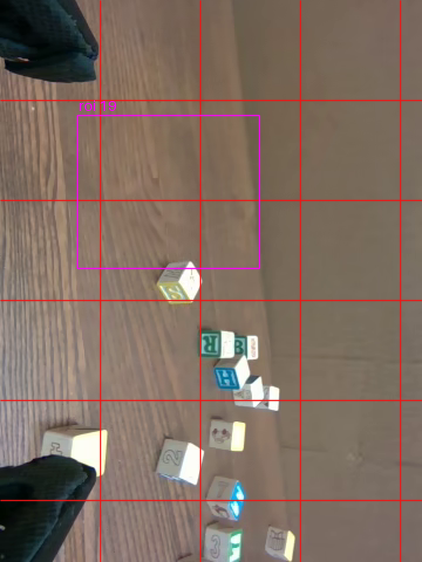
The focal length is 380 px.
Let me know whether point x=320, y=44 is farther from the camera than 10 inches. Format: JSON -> {"result": true}
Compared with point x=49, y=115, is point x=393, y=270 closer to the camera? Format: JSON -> {"result": false}
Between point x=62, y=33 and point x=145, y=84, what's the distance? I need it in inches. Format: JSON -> {"result_in": 14.0}
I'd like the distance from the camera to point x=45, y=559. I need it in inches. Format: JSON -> {"result_in": 2.8}
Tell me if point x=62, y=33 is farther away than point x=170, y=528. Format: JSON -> {"result": false}
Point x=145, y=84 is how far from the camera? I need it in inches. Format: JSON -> {"result_in": 15.4}
